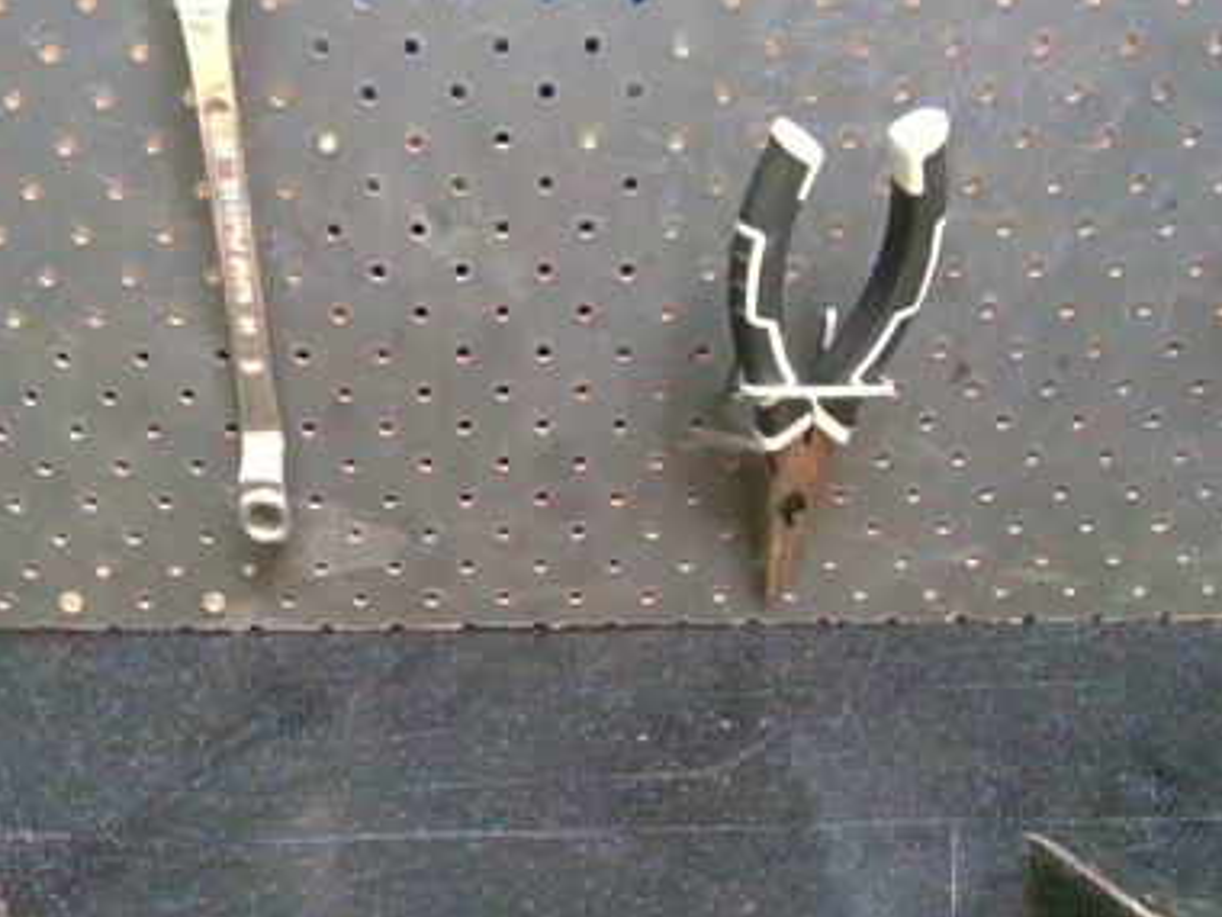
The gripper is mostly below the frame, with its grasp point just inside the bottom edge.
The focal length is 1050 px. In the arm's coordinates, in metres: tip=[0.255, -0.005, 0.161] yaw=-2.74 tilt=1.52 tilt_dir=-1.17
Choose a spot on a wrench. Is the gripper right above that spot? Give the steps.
Wrench: at (226, 249)
Spot straight below the gripper: below the image
Error right in the image ~ -0.095 m
Error up in the image ~ 0.240 m
Image right, in the arm's axes = (cos(yaw), sin(yaw)) = (cos(-2.74), sin(-2.74)) = (-0.920, -0.391)
Image up, in the arm's axes = (-sin(yaw), cos(yaw)) = (0.391, -0.920)
Move = error right * image right + error up * image up = -0.095 * (-0.920, -0.391) + 0.240 * (0.391, -0.920) = (0.181, -0.184) m
Goal = tip + move = (0.255, -0.005) + (0.181, -0.184) = (0.436, -0.189) m
Length of the move = sqrt(0.181**2 + (-0.184)**2) = 0.258 m
Lined up (within 0.02 m)? 0.258 >= 0.02, so no
